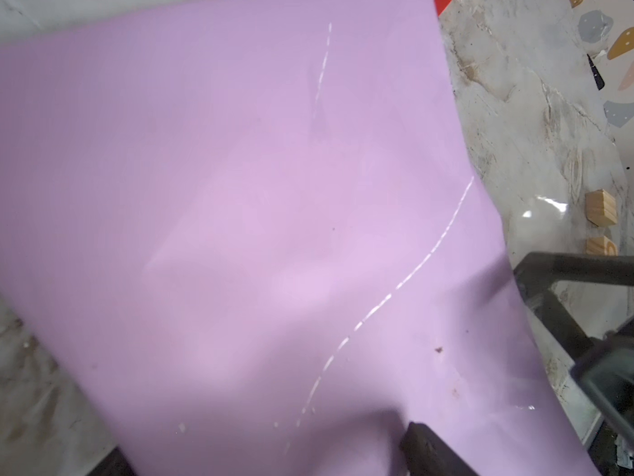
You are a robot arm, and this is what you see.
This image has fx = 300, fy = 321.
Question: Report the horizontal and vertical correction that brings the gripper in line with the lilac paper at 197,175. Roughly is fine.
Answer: Left: 17 mm, then up: 76 mm

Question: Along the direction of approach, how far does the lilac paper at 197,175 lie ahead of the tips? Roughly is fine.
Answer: 6 mm

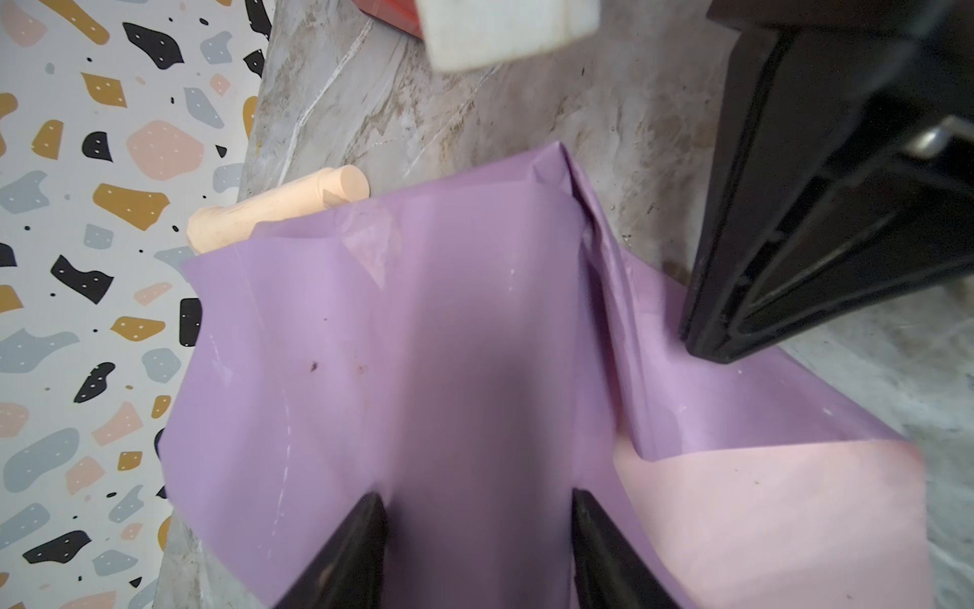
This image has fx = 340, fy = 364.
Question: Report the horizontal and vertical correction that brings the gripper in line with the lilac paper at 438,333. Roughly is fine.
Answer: Left: 10 mm, then up: 45 mm

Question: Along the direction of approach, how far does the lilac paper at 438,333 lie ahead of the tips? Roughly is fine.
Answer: 17 mm

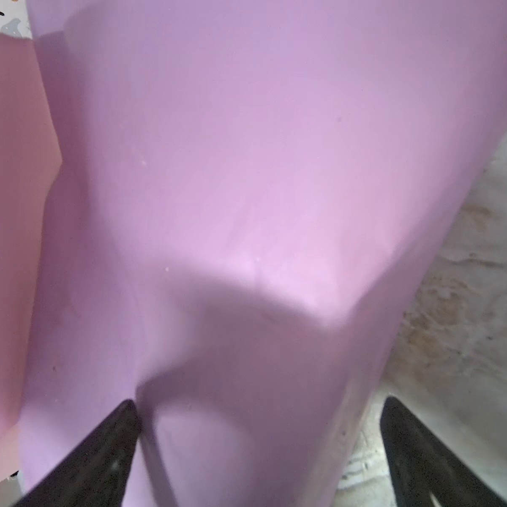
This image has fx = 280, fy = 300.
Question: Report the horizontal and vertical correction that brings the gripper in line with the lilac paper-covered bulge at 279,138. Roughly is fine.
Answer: Right: 4 mm, then up: 81 mm

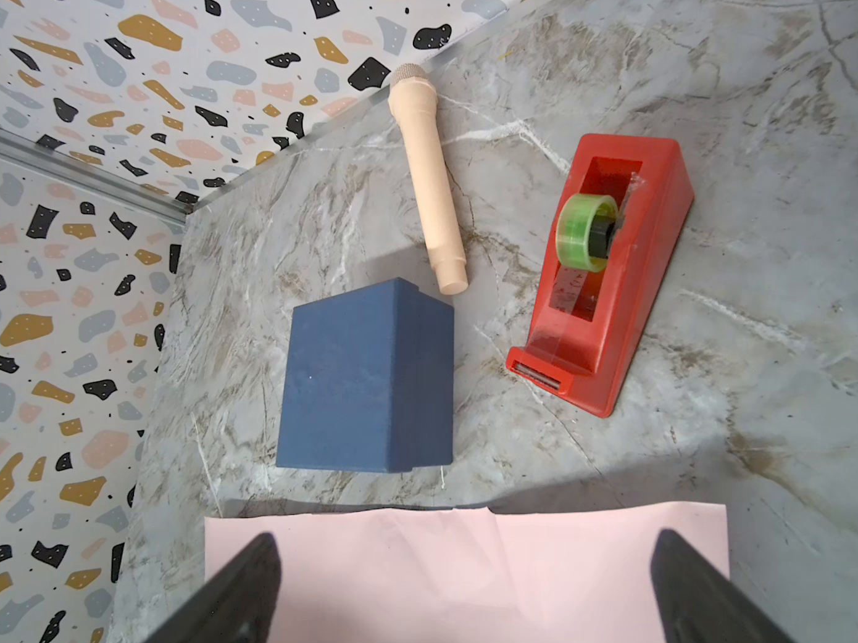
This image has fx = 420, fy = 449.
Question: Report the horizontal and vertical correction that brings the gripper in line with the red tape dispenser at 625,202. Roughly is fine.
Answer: Right: 90 mm, then up: 37 mm

